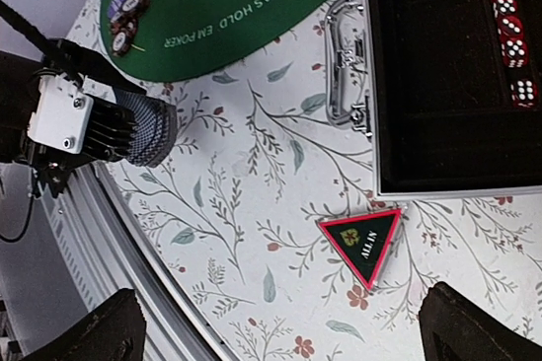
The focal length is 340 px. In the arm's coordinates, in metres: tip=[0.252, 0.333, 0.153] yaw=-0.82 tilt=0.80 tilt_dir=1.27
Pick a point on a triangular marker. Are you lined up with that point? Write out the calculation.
Triangular marker: pixel (360, 238)
Going straight down, the gripper lands at: (373, 254)
Gap right in the picture ~ -0.008 m
Gap up in the picture ~ 0.012 m
Picture right, in the arm's axes = (cos(yaw), sin(yaw)) = (cos(-0.82), sin(-0.82)) = (0.682, -0.731)
Picture up, in the arm's axes = (-sin(yaw), cos(yaw)) = (0.731, 0.682)
Move = gap right * picture right + gap up * picture up = -0.008 * (0.682, -0.731) + 0.012 * (0.731, 0.682) = (0.003, 0.014) m
New position = tip + move = (0.252, 0.333) + (0.003, 0.014) = (0.255, 0.347) m
Distance to move = sqrt(0.003**2 + 0.014**2) = 0.014 m
Lined up (within 0.02 m)? 0.014 < 0.02, so yes
